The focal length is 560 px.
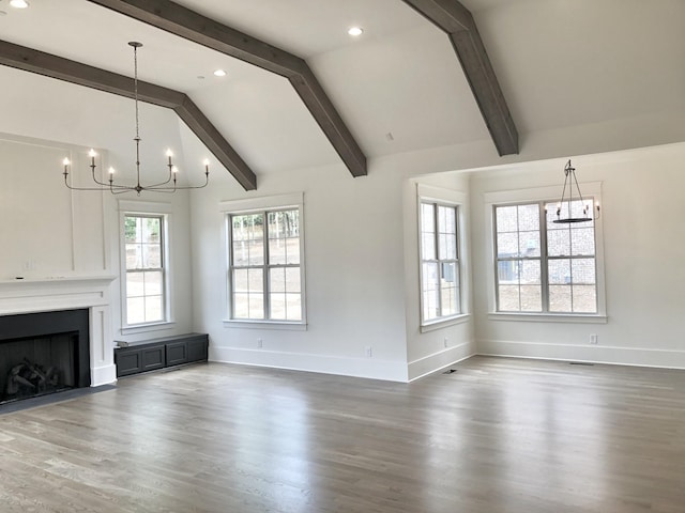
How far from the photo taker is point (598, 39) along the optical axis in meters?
4.83

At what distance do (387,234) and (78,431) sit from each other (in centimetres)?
388

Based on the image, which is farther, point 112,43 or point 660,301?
point 660,301

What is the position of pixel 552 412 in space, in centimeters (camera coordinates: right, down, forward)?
(194, 144, 517)

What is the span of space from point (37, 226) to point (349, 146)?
3.70 metres

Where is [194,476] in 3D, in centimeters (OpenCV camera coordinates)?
(-101, 151, 383)

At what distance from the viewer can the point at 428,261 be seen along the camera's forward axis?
740 centimetres

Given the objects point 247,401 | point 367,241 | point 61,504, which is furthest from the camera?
point 367,241

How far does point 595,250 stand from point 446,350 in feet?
7.80

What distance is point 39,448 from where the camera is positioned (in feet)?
14.8

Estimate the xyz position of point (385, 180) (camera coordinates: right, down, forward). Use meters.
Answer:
(0.53, -0.94, 6.84)

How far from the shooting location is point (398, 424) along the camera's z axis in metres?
4.92

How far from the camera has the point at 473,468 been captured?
3.83 meters

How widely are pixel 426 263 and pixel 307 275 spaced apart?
1585 millimetres

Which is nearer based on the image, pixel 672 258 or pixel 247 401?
pixel 247 401

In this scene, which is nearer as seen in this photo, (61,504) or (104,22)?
(61,504)

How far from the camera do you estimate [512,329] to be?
811 centimetres

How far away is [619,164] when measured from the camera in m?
7.28

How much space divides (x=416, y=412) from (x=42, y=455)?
3.19 metres

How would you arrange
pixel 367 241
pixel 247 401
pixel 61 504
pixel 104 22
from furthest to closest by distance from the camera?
pixel 367 241, pixel 247 401, pixel 104 22, pixel 61 504

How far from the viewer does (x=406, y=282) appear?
669cm

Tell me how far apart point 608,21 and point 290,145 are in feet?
12.7

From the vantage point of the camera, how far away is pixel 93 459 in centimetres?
423
